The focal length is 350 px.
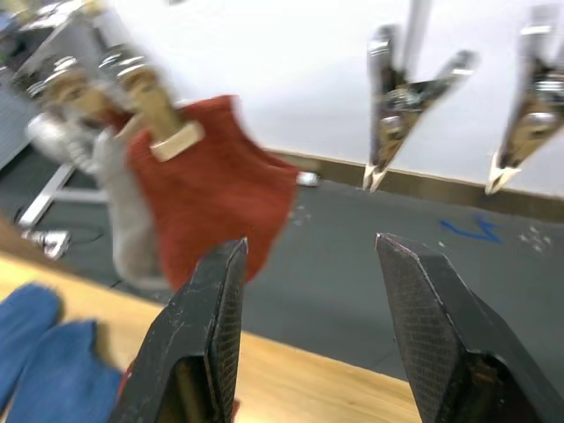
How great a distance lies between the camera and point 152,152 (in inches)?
6.78

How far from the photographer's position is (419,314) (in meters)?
0.074

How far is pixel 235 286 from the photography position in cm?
8.1

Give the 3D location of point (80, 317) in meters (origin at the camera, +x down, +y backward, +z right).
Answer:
(0.099, -0.309, -0.183)

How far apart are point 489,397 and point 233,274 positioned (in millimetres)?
54

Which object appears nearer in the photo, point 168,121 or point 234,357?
point 234,357

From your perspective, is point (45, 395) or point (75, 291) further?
point (75, 291)

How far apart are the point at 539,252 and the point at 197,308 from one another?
3.892 feet

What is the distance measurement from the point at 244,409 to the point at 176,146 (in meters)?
0.190

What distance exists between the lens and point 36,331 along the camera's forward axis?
301 millimetres

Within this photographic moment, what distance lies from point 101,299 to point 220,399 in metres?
0.303

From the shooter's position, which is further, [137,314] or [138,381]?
[137,314]

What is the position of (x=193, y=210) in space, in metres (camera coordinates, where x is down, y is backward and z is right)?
(0.001, -0.206, -0.053)

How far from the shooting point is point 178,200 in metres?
0.200

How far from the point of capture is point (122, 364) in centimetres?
27.6

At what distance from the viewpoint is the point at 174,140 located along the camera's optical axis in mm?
170

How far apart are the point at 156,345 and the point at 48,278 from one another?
0.357m

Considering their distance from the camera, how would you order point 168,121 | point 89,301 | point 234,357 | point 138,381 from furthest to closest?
point 89,301 → point 168,121 → point 234,357 → point 138,381

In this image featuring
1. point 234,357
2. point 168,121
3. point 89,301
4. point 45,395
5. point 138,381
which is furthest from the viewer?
point 89,301

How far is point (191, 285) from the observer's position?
0.236ft

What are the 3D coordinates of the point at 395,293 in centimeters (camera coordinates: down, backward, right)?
(2.2, -9.1, 3.0)

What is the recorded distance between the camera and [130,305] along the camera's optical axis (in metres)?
0.310

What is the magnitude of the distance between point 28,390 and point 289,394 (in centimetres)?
20.8
